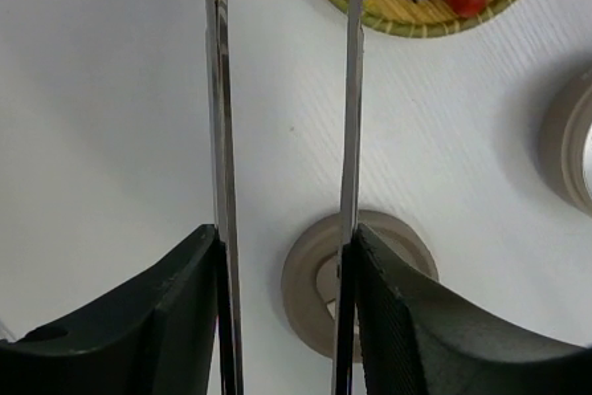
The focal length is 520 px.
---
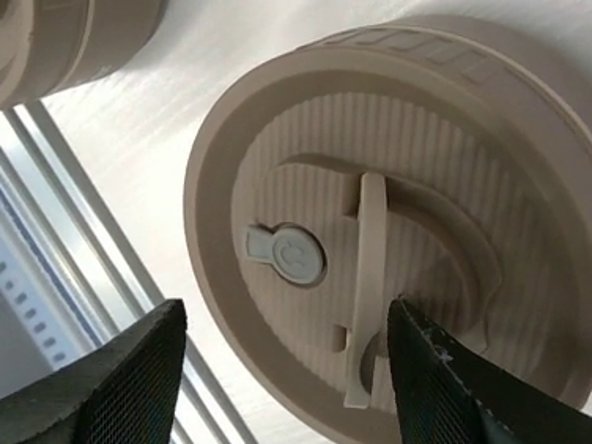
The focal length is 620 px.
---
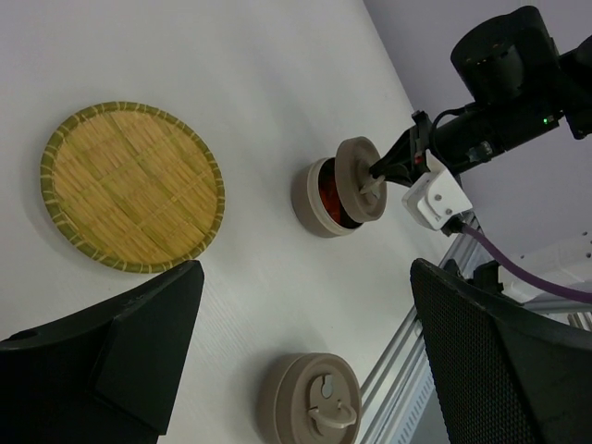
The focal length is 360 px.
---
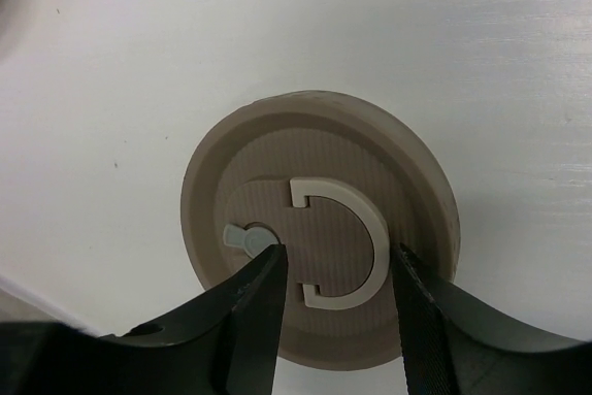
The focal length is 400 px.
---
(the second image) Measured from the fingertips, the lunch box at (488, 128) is 63 millimetres away.
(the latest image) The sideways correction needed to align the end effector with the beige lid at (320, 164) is 6 millimetres to the left.
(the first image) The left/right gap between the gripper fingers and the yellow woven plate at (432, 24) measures 95 millimetres to the right.
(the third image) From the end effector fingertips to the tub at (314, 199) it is 341 millimetres.
